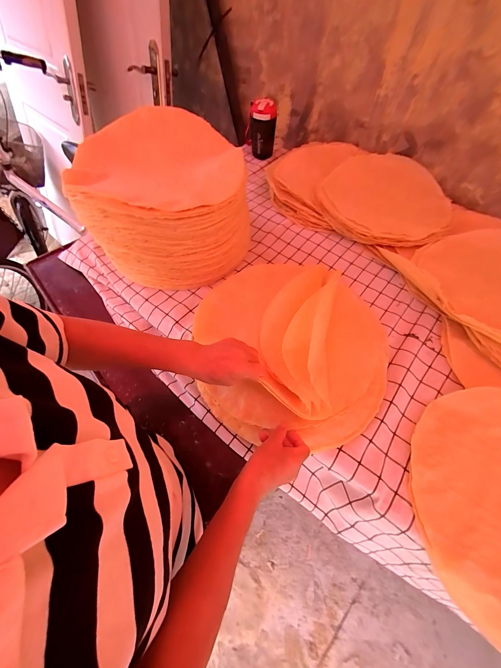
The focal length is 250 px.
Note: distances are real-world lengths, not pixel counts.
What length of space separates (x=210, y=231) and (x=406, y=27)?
2.423 feet

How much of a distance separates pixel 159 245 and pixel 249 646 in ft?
4.21

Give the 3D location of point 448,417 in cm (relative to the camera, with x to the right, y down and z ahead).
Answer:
(35.2, 14.8, 44.7)

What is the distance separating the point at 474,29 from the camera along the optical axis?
1.795ft

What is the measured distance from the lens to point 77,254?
66.9 cm

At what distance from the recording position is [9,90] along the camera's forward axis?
4.100 ft

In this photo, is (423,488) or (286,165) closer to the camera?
(423,488)

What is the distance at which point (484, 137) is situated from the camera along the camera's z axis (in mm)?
657

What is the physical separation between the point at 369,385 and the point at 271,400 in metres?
0.18

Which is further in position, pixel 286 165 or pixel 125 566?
pixel 286 165

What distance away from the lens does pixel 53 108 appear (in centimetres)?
110.9

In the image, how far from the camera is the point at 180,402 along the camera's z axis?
507 mm

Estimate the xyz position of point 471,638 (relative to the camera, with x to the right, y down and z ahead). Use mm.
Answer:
(728, 1002, 826)

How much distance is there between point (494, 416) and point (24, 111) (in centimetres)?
216.5

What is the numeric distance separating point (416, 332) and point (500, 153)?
22.94 inches

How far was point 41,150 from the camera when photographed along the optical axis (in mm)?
1315

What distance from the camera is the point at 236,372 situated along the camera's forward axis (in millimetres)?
371

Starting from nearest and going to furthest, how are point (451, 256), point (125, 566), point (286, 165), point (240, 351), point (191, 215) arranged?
point (125, 566)
point (240, 351)
point (191, 215)
point (451, 256)
point (286, 165)

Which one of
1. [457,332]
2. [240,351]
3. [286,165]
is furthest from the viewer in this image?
[286,165]

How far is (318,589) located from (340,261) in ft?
3.75

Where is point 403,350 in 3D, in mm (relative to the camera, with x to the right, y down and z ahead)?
(316, 34, 517)

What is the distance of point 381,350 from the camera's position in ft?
1.67

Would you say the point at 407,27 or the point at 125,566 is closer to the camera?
the point at 125,566
